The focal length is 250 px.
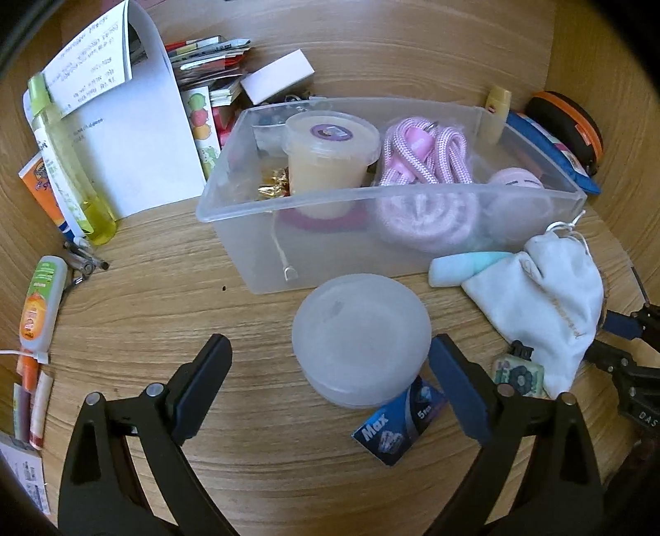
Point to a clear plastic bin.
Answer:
[412, 247]

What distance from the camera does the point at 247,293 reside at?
16.0 centimetres

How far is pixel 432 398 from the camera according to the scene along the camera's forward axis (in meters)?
0.110

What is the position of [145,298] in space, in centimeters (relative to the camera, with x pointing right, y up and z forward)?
(-14.3, -2.4, 15.7)

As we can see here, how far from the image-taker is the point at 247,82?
0.650ft

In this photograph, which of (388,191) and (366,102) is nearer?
(388,191)

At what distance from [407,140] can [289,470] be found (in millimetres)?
226

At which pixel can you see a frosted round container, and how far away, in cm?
(359, 334), 10.9 cm

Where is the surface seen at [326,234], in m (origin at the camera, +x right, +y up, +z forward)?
(-0.002, 0.015, 0.122)

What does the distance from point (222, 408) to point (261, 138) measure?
0.230 metres

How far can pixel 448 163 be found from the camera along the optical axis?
0.163 metres

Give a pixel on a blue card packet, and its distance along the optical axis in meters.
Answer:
(395, 432), 0.100 meters

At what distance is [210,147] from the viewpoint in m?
0.208

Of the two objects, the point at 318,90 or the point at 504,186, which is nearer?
the point at 504,186

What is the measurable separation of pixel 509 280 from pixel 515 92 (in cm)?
40.3

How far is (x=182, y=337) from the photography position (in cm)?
14.0

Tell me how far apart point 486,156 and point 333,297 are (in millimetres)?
245

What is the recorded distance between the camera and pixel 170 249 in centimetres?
18.8

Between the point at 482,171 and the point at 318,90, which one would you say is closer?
the point at 482,171

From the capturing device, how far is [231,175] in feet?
0.458
